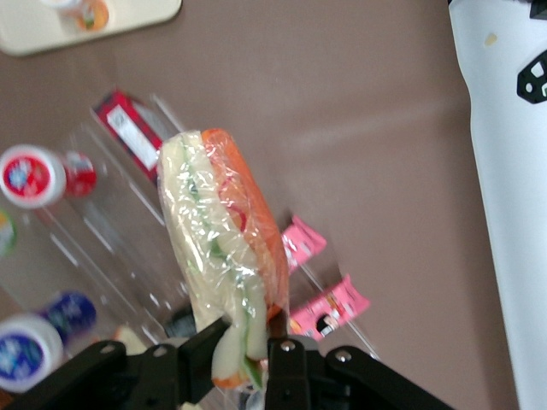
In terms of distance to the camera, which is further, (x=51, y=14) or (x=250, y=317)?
(x=51, y=14)

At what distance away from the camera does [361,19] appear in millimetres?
483

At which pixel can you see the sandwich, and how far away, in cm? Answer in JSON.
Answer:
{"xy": [224, 248], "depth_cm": 14.1}

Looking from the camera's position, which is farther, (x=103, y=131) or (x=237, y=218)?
(x=103, y=131)

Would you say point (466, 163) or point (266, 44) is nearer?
point (266, 44)

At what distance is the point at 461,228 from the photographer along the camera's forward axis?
0.522 m

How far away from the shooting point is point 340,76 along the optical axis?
48.9cm

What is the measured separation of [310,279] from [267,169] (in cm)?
18.3

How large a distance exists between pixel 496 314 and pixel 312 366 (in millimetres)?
578

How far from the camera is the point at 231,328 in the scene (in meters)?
0.129

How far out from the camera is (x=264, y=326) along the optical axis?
0.132 meters

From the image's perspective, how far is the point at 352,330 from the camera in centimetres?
52.4

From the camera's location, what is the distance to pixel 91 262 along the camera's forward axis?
48.3 cm

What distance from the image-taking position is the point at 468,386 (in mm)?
547

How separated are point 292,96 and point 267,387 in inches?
17.98

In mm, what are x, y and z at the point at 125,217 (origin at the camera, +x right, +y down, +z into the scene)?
(-220, 17, 475)

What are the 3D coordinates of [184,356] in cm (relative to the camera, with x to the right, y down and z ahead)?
(-2.9, 4.8, 10.4)

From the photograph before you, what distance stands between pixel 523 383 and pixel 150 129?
2.325 ft
